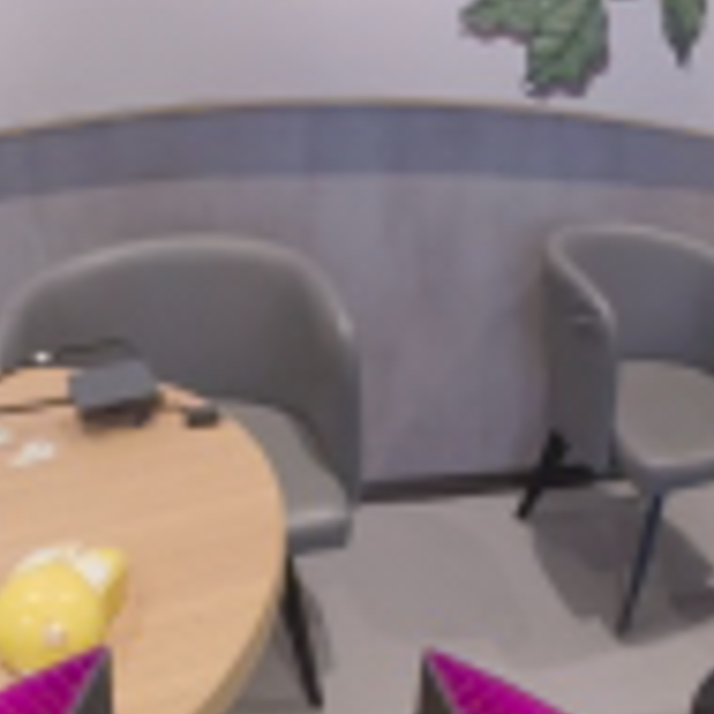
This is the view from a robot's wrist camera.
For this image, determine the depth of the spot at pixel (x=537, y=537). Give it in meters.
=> Estimated at 1.644 meters.
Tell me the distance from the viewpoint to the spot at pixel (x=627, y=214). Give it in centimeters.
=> The depth is 159.4 centimeters.
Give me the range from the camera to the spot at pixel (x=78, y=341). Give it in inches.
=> Roughly 45.4 inches.
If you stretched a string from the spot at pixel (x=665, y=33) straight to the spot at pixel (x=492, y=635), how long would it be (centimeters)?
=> approx 150.6 centimeters
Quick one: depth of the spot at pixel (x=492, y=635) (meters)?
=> Estimated at 1.332 meters.
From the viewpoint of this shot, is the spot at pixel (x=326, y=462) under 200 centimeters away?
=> yes
